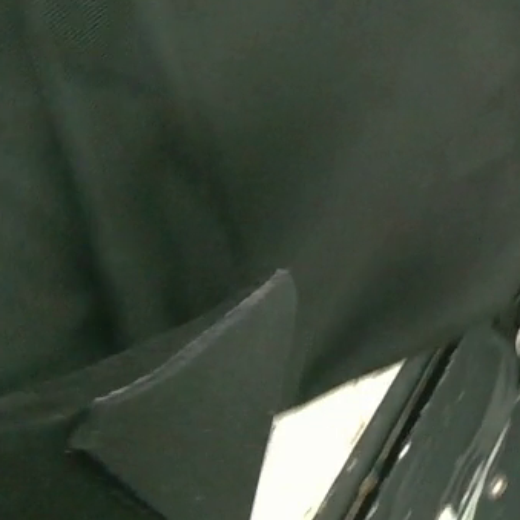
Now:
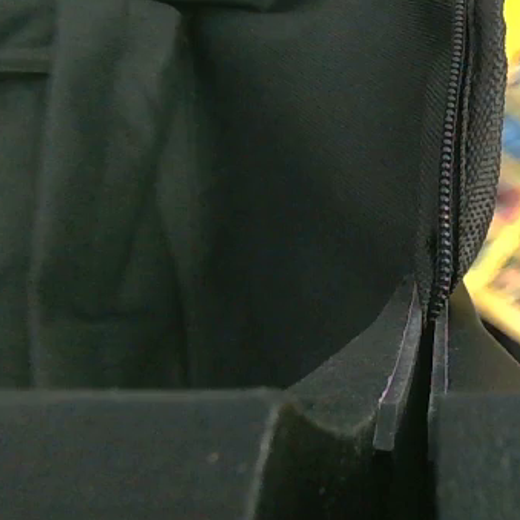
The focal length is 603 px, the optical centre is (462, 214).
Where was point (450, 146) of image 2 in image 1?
moved
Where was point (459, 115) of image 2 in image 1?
moved
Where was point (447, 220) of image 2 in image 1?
moved
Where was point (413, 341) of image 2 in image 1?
on the gripper
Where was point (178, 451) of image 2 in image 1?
on the gripper
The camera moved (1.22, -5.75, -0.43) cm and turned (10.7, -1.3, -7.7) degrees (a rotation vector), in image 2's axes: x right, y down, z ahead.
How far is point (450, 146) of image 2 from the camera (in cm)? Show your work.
In image 1: it moved, so can't triangulate
Depth by eye ≈ 13.3 cm
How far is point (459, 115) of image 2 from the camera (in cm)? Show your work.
In image 1: it moved, so can't triangulate
Depth by eye ≈ 13.7 cm
